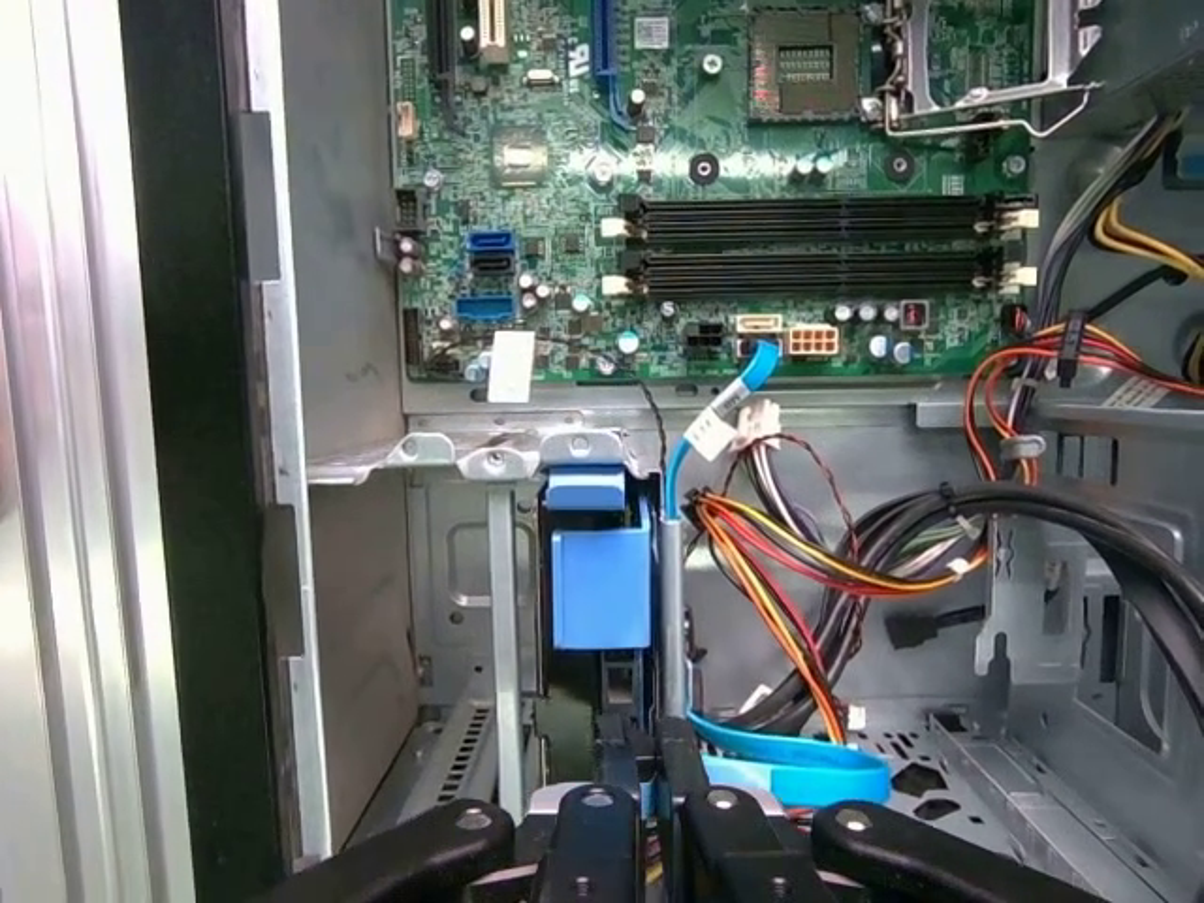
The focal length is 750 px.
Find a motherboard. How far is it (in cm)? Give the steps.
Location: (663, 187)
Opposite edges: (396, 190), (1026, 190)
Apparent span = 1026 - 396 = 630 px
Real span ≈ 24.4 cm
Depth = focal length · real span / apparent span = 750 · 24.4 / 630 = 29.0 cm
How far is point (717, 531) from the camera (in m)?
0.264
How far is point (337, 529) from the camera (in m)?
0.236
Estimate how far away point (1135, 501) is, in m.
0.233
